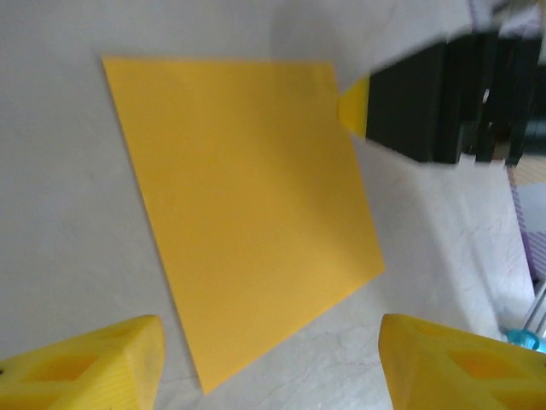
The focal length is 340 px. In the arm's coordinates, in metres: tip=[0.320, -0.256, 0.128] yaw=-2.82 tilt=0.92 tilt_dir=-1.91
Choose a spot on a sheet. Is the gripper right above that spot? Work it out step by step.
Sheet: pixel (247, 196)
Going straight down, the gripper lands at: (142, 309)
Offset right in the picture ≈ 0.062 m
Offset up in the picture ≈ 0.069 m
Picture right, in the arm's axes = (cos(yaw), sin(yaw)) = (cos(-2.82), sin(-2.82)) = (-0.949, -0.316)
Picture up, in the arm's axes = (-sin(yaw), cos(yaw)) = (0.316, -0.949)
Move = offset right * picture right + offset up * picture up = 0.062 * (-0.949, -0.316) + 0.069 * (0.316, -0.949) = (-0.037, -0.085) m
Goal = tip + move = (0.320, -0.256) + (-0.037, -0.085) = (0.283, -0.341) m
Length of the move = sqrt((-0.037)^2 + (-0.085)^2) = 0.093 m
Lined up (within 0.02 m)? 0.093 >= 0.02, so no
